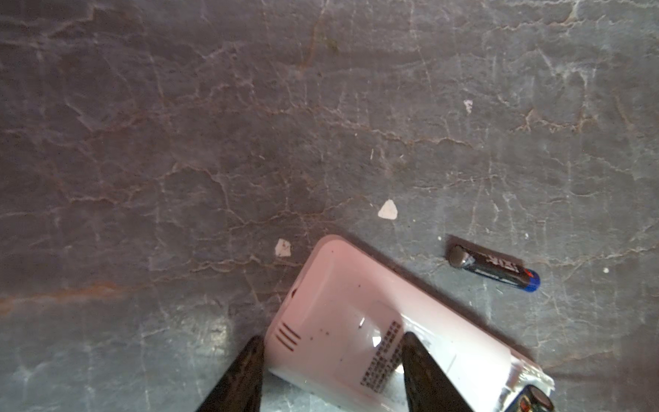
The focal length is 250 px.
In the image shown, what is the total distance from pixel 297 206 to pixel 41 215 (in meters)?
0.092

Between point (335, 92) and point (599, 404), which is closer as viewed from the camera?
point (335, 92)

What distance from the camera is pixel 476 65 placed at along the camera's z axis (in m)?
0.116

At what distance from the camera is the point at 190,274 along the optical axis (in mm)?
100

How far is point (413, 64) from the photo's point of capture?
11.1 centimetres

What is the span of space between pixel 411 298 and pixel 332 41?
104mm

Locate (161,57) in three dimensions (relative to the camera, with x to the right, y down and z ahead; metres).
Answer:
(-0.064, -0.053, 0.096)

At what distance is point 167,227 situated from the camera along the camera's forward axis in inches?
3.87

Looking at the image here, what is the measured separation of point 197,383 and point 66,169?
91 mm

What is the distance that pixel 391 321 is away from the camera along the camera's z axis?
96 mm

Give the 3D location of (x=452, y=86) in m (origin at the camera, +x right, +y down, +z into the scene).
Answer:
(0.057, -0.051, 0.114)

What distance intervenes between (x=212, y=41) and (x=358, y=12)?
0.202 feet

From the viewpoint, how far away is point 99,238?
9.5cm

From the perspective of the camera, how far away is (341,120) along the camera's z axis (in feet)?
0.351

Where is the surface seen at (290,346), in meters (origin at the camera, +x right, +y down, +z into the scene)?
(-0.014, 0.048, 0.092)

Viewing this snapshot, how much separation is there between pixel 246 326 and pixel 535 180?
14.9 centimetres

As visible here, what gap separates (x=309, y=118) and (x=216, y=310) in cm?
8.2

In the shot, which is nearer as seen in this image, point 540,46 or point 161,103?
point 161,103

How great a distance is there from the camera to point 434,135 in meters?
0.114

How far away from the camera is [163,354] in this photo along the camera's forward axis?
0.100 m

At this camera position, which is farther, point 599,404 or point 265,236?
point 599,404
